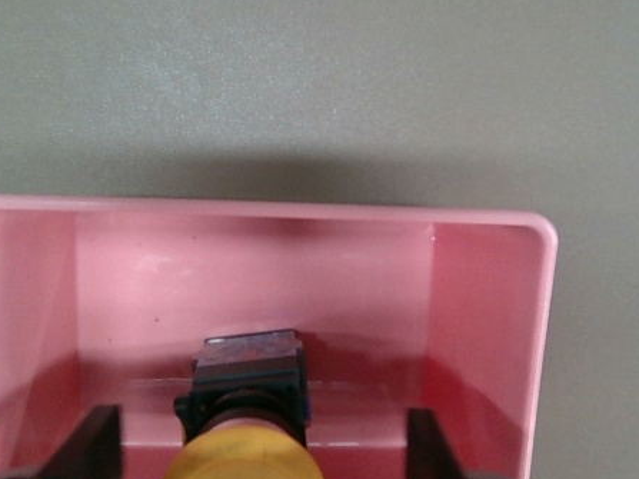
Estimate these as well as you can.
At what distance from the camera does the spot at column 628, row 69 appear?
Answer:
200 millimeters
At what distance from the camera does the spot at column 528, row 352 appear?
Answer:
144 millimeters
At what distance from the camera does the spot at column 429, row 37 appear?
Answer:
191 millimeters
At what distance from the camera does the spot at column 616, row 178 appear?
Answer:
207 millimeters
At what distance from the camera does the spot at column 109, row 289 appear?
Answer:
193 millimeters
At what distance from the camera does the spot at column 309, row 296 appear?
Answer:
201 millimeters
